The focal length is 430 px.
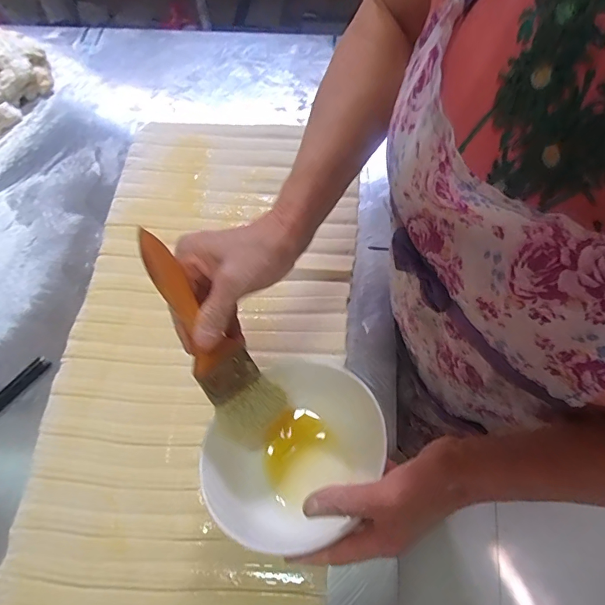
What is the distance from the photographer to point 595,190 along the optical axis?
18.3 centimetres

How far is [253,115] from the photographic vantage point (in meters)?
0.688

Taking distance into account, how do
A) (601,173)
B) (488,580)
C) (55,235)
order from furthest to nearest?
(488,580) > (55,235) > (601,173)

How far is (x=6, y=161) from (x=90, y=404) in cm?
41.3

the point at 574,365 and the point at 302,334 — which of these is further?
the point at 302,334

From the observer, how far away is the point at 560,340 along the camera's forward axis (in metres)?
0.210

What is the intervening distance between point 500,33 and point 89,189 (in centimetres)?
59.1

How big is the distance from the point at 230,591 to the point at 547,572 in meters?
1.044

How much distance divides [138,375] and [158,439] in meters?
0.080

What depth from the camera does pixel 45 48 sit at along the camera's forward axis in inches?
28.65

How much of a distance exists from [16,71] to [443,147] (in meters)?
0.757

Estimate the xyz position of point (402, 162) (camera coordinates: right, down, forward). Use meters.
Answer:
(0.056, -0.078, 0.246)

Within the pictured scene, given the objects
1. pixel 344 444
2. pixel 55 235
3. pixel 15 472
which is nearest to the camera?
pixel 344 444

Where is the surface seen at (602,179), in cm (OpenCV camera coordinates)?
(12.5, -5.1, 17.9)

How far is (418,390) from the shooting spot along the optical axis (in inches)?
18.83

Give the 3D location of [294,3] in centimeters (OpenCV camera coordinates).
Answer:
(-3.1, -128.2, 194.5)

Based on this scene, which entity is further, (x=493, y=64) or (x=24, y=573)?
(x=24, y=573)

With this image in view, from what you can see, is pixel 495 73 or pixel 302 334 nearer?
pixel 495 73

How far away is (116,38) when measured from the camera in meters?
0.789

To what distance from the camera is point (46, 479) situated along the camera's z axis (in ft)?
1.501

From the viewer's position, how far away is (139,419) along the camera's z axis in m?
0.486

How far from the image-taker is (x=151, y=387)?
0.502 metres

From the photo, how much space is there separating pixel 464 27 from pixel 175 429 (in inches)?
17.33
